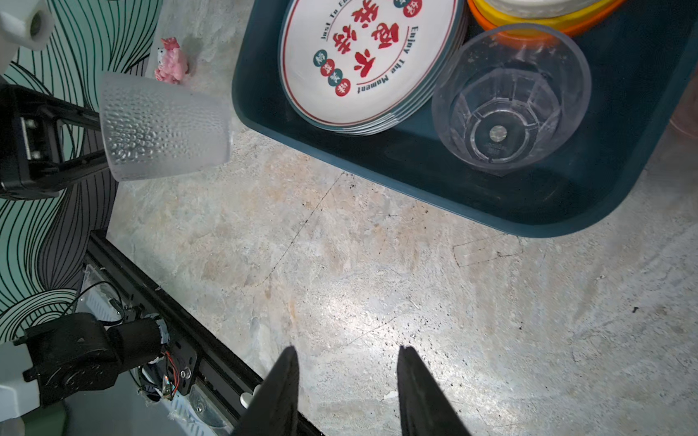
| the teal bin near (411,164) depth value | 0.280 m |
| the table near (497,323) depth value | 0.248 m |
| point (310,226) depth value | 0.340 m |
